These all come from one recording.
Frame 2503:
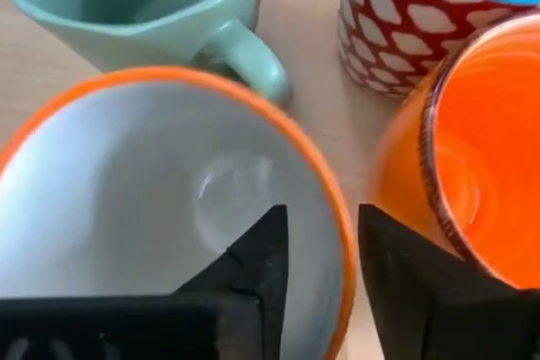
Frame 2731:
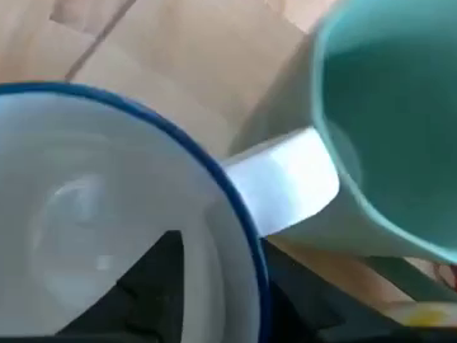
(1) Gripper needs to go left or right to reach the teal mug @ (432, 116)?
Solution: right
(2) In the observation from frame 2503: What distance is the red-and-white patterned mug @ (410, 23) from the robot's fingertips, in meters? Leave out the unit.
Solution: 0.075
